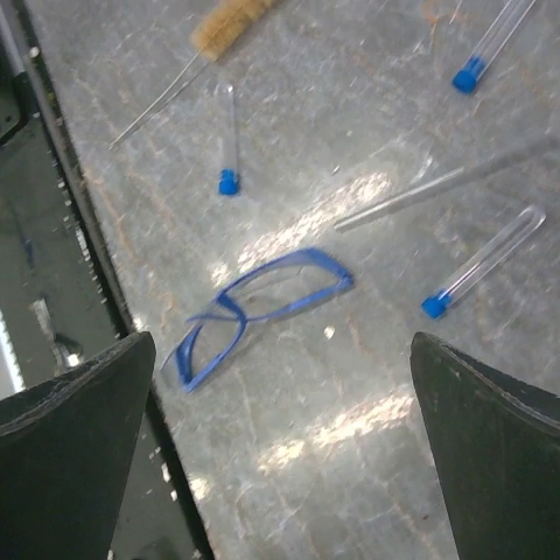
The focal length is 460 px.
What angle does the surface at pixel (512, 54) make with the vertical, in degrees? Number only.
90
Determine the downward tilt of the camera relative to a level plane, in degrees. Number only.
68
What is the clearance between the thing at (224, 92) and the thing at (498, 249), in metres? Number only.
0.154
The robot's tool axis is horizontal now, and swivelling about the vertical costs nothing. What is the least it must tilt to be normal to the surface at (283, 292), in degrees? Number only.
89
